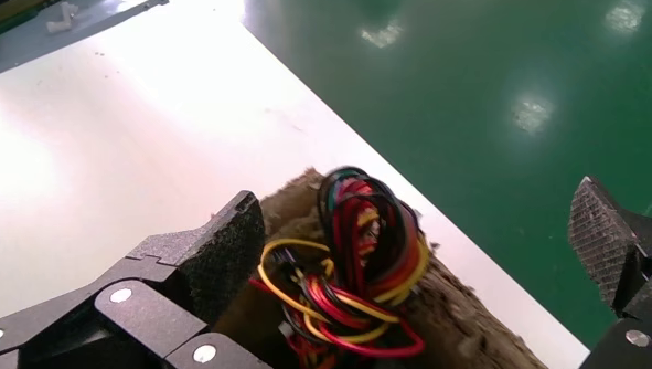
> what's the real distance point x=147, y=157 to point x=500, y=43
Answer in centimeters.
Around 141.1 centimeters, point to point.
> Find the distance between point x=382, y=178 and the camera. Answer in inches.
Roughly 22.9 inches from the viewpoint.
